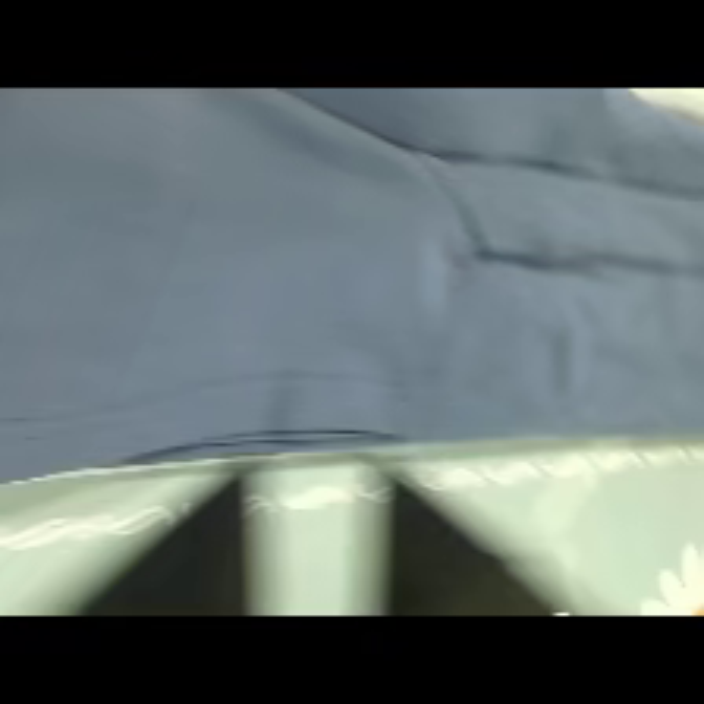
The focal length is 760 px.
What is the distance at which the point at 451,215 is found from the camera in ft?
1.044

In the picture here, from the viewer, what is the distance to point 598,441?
1.237ft

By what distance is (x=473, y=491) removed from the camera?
345 mm

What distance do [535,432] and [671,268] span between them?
113 millimetres

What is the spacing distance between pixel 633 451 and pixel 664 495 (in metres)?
0.037

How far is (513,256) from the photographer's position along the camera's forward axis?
33.7 centimetres

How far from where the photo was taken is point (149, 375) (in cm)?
27.2

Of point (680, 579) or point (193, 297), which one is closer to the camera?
point (193, 297)

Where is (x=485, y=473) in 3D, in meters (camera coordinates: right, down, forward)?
(0.072, 0.050, 0.347)

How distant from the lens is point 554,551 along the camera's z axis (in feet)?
1.221

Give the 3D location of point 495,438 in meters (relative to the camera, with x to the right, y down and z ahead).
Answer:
(0.077, 0.034, 0.347)

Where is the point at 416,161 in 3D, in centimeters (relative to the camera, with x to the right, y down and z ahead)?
(3.6, -8.3, 31.1)

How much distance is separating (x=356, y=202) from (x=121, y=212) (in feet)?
0.304

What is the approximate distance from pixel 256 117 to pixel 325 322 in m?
0.081

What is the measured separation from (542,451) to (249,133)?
0.201m

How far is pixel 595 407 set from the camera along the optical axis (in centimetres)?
37.0

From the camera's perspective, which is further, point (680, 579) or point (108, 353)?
point (680, 579)

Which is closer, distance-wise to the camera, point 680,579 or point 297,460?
point 297,460

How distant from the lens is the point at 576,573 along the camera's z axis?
1.248 feet

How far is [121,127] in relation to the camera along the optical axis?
0.836 ft

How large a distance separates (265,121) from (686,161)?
0.223 meters
